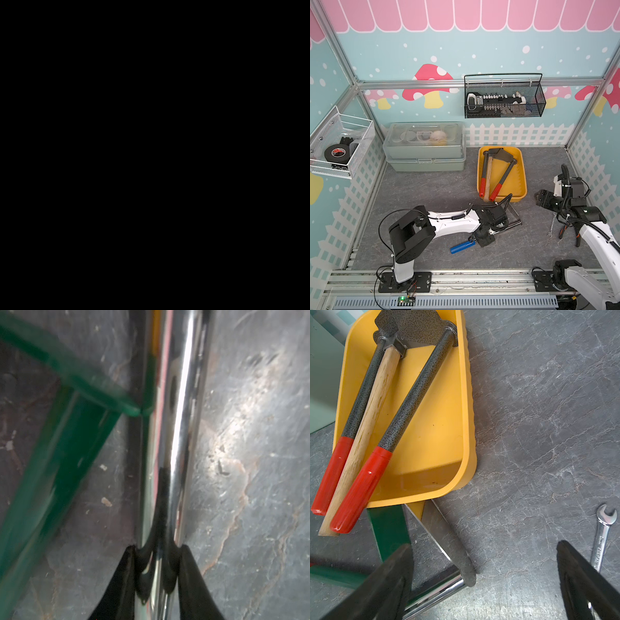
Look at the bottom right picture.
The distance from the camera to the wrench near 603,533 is 20.6 centimeters.
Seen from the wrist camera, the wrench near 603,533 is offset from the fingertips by 14.1 centimeters to the right.
